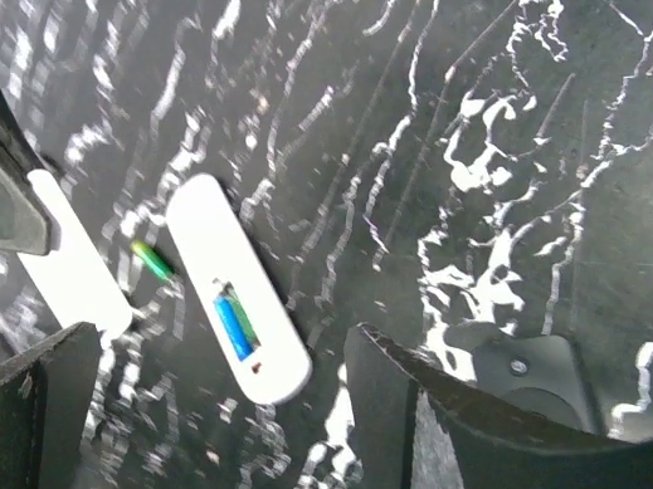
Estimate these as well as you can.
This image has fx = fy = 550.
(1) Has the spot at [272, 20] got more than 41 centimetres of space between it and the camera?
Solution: no
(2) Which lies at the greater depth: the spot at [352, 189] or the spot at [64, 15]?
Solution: spot at [64, 15]
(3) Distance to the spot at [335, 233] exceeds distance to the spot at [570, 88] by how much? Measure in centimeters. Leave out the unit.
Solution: 5.9
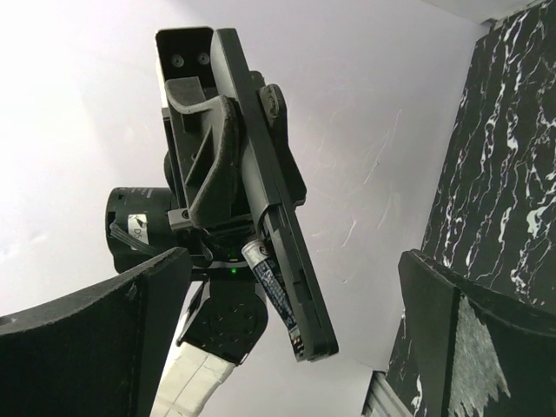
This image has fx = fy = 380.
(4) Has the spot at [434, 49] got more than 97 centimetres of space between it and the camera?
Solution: no
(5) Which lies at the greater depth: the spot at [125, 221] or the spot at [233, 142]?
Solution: spot at [125, 221]
